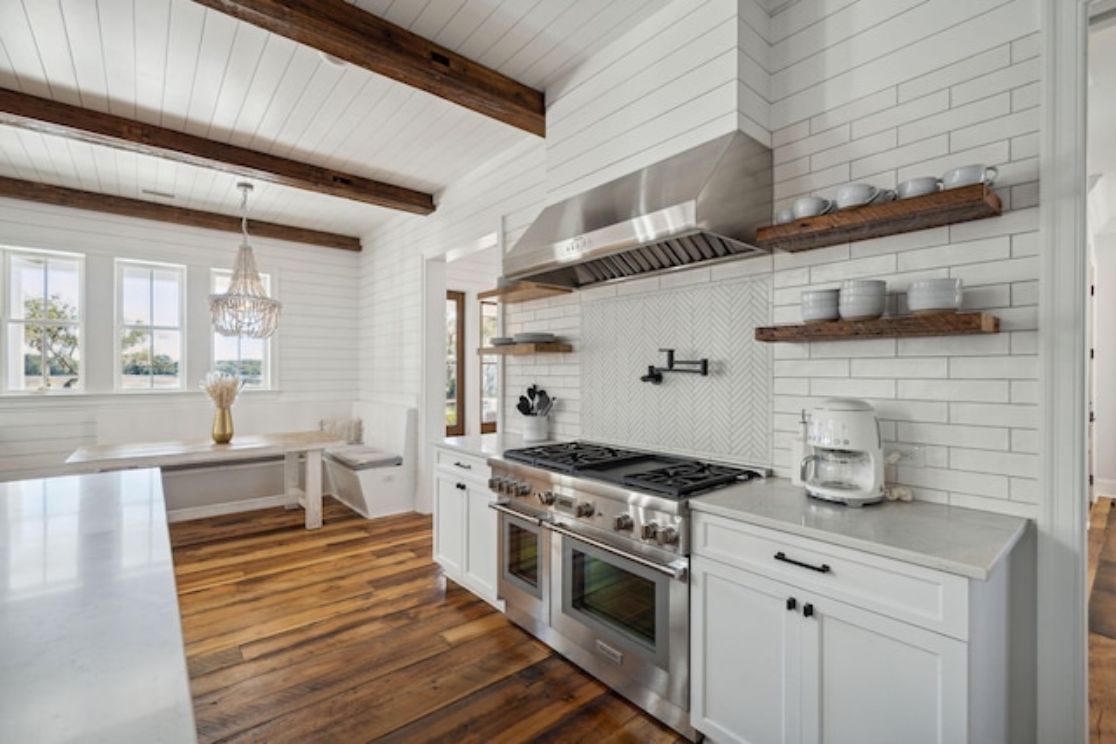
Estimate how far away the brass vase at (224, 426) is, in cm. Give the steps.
Opposite edges: (222, 407), (222, 445)
Physical size ≈ 30.3 cm
Size in pixels = 445 − 407 = 38 px
Focal length ≈ 540 px
Distance = focal length × physical size ÷ size in pixels = 540 × 30.3 ÷ 38 = 430.6 cm
